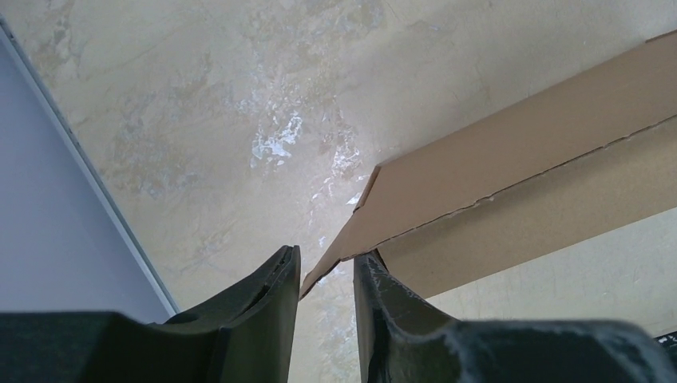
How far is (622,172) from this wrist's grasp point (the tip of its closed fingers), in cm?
13.8

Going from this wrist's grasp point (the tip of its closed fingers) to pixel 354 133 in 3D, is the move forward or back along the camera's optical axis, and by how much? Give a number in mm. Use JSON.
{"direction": "forward", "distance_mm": 209}

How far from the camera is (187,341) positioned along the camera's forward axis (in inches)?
1.64

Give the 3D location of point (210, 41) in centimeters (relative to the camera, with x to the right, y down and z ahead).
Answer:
(-14.3, -16.5, 36.7)

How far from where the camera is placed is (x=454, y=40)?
1.063ft

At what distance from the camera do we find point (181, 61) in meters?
0.376

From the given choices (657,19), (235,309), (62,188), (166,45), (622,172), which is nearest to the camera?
(235,309)

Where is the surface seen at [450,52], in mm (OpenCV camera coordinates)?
(103, -137, 327)

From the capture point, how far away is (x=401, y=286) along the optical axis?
0.095 m

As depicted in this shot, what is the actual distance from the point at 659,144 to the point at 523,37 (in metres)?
0.210

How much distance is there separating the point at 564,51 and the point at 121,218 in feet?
1.734

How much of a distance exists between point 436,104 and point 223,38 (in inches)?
9.24

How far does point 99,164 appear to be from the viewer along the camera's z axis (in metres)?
0.421

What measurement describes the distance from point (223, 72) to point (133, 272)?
0.296m

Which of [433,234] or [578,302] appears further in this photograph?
[578,302]

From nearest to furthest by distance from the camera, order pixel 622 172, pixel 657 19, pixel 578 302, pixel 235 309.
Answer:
pixel 235 309
pixel 622 172
pixel 657 19
pixel 578 302

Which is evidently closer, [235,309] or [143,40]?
[235,309]

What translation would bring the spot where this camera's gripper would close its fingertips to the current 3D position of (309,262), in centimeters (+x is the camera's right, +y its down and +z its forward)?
(-3.2, 5.2, 24.5)

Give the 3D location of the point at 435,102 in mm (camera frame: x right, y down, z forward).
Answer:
(91, -91, 338)

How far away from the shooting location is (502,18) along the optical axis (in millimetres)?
314

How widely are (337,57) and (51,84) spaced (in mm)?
353

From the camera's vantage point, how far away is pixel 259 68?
0.363m

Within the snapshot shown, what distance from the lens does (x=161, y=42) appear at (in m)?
0.377

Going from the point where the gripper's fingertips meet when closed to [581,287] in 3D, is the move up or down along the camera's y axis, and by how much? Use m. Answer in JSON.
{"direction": "down", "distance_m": 0.070}

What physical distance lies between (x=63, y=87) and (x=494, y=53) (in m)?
0.488

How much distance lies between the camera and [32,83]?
437 mm

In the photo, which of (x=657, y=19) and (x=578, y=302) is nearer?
(x=657, y=19)
